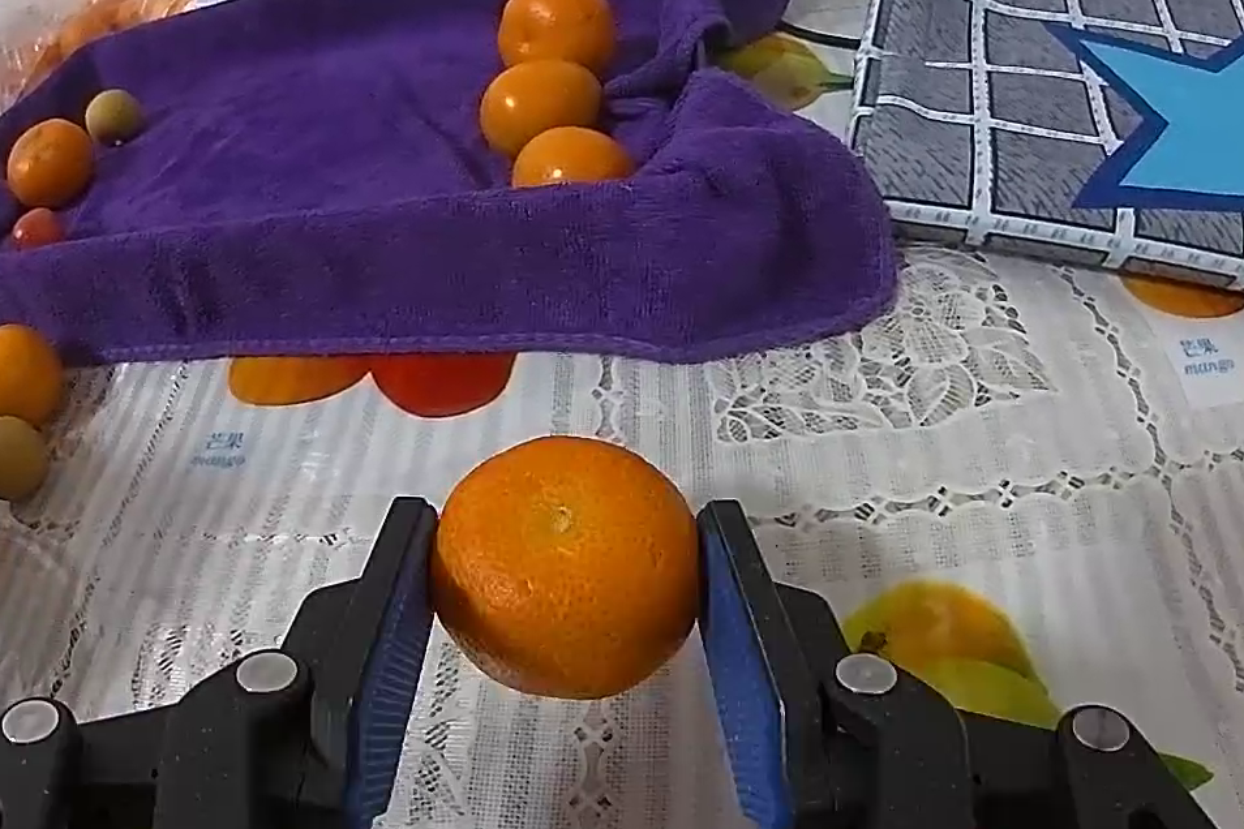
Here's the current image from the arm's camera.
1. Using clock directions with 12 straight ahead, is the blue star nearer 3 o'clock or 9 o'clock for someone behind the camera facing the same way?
3 o'clock
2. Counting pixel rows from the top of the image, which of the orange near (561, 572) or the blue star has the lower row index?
the blue star
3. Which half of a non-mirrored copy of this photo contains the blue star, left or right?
right
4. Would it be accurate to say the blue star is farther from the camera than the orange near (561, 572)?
yes
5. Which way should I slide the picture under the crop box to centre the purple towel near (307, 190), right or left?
right
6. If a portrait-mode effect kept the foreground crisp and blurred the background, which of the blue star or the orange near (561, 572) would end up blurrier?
the blue star
